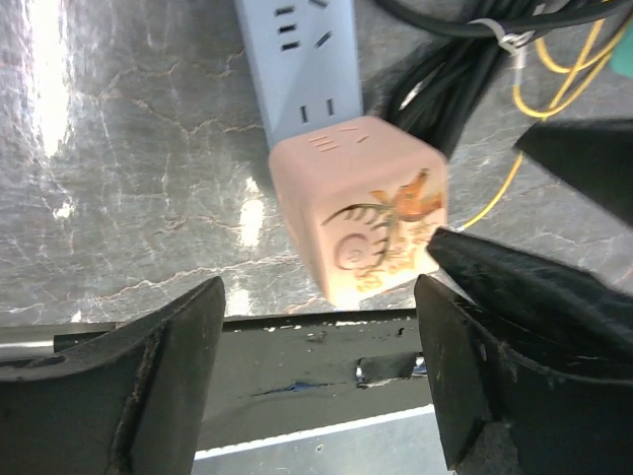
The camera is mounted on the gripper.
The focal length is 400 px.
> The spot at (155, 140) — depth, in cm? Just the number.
18.6
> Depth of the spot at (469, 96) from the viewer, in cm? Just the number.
20.3
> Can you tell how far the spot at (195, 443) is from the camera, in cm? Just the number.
11.8
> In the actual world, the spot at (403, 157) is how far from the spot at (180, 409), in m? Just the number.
0.106
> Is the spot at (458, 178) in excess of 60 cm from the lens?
no
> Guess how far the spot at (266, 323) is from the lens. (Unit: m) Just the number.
0.268
